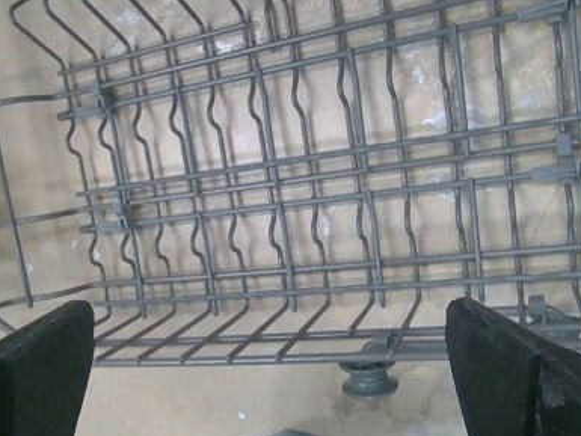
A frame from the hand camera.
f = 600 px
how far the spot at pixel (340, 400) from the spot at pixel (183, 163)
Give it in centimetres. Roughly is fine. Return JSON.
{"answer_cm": 20}
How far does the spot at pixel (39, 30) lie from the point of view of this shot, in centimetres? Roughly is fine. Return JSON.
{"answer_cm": 43}
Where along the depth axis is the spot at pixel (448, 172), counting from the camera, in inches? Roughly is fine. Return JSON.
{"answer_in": 14}
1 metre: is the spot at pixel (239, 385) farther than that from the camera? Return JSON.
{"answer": false}
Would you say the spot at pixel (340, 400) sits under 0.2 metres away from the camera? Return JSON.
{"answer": false}
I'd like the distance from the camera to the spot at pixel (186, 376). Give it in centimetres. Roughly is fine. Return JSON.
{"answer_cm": 44}
